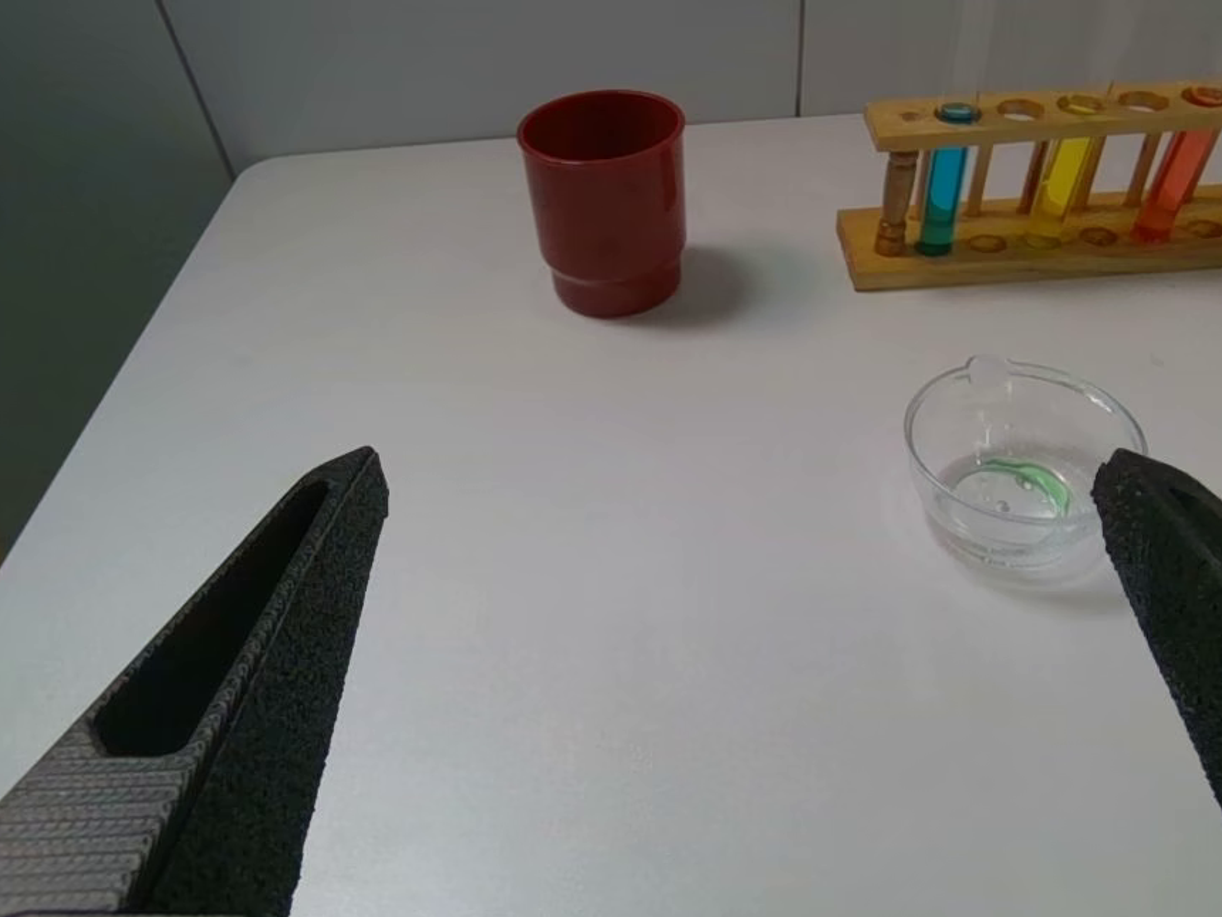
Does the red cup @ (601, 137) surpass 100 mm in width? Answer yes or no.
no
